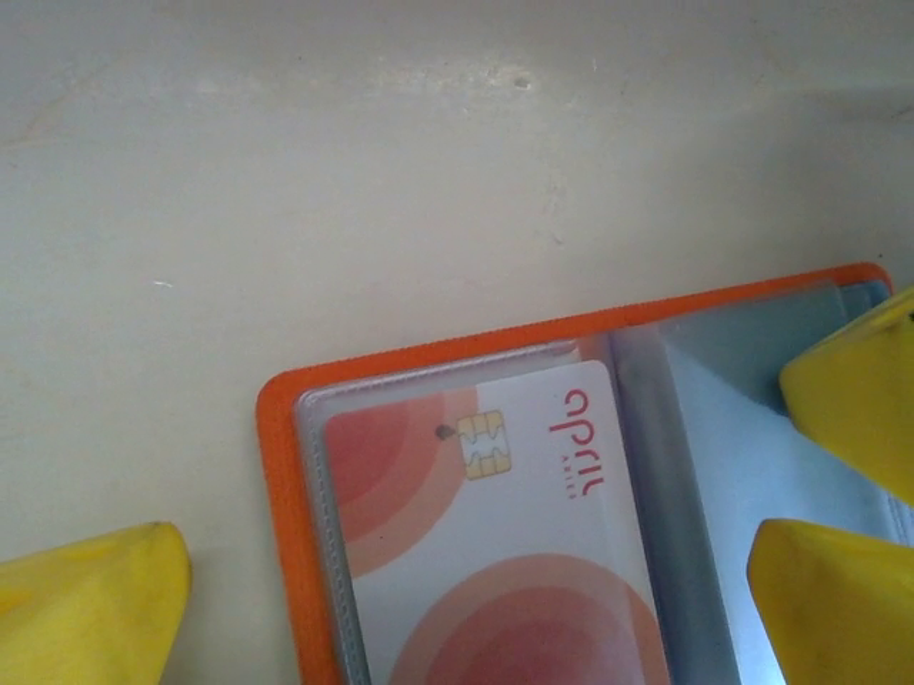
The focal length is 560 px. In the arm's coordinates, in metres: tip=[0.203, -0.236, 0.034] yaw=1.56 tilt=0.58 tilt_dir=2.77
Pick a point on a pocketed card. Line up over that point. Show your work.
Pocketed card: at (483, 495)
Where the gripper would land: (453, 533)
Error right in the image: about 0.006 m
Error up in the image: about 0.007 m
Image right, in the arm's axes = (cos(yaw), sin(yaw)) = (cos(1.56), sin(1.56)) = (0.011, 1.000)
Image up, in the arm's axes = (-sin(yaw), cos(yaw)) = (-1.000, 0.011)
Move = error right * image right + error up * image up = 0.006 * (0.011, 1.000) + 0.007 * (-1.000, 0.011) = (-0.007, 0.006) m
New position = tip + move = (0.203, -0.236) + (-0.007, 0.006) = (0.196, -0.230) m
Distance to move = sqrt((-0.007)^2 + 0.006^2) = 0.009 m
Lined up before moving (within 0.02 m)? 0.009 < 0.02, so yes
